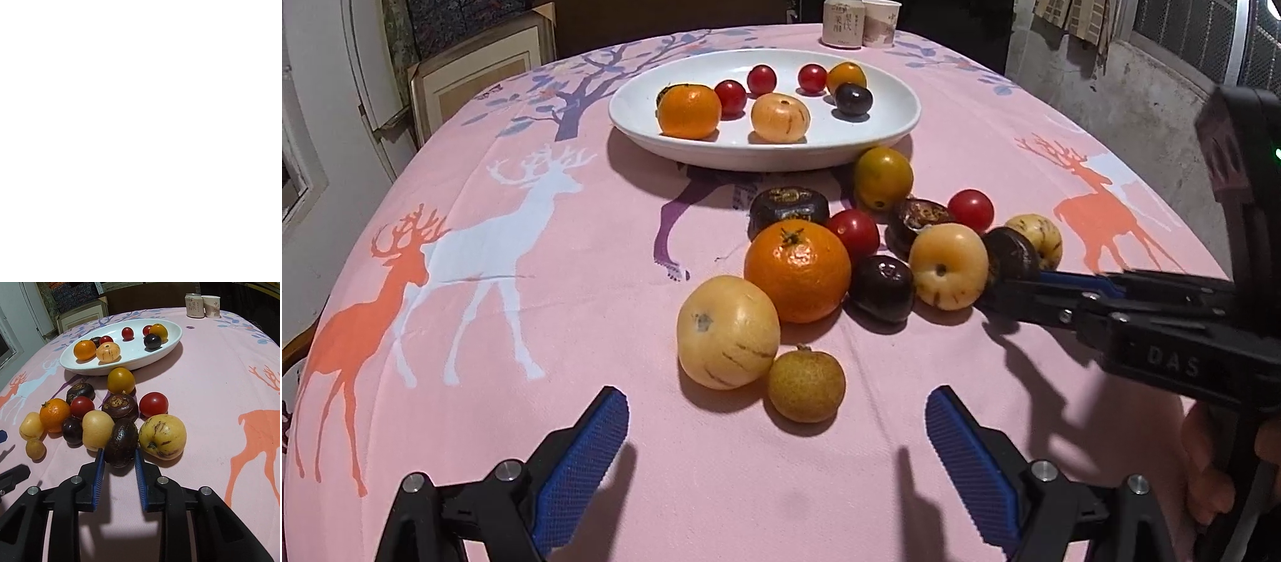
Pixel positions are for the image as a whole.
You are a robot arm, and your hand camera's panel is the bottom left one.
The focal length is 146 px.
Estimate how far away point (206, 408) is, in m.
0.15
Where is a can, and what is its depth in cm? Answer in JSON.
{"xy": [194, 306], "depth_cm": 33.1}
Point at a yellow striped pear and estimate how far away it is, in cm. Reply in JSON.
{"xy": [163, 436], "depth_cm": 10.4}
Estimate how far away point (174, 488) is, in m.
0.07
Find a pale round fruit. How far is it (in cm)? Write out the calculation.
Location: (97, 429)
Opposite edges: (89, 450), (101, 411)
Span in pixels = √((101 − 89)² + (450 − 411)²) = 41 px
Physical span ≈ 4.0 cm
Distance from the camera = focal length × physical span ÷ span in pixels = 146 × 4.0 ÷ 41 = 14.2 cm
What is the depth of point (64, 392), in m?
0.24
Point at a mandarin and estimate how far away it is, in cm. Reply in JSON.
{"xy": [54, 414], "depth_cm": 16.4}
